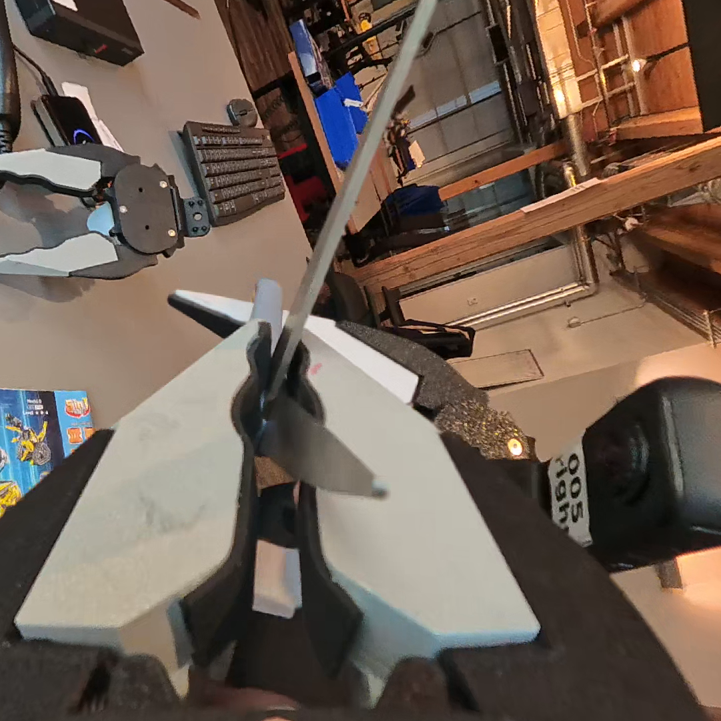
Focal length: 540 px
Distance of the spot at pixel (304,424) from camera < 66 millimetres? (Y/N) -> N
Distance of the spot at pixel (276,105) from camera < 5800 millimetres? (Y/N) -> Y
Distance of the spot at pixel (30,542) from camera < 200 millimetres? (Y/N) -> Y
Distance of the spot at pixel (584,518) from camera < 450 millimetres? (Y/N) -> Y
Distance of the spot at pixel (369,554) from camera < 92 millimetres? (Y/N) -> Y
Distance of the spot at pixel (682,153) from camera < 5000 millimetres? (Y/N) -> Y
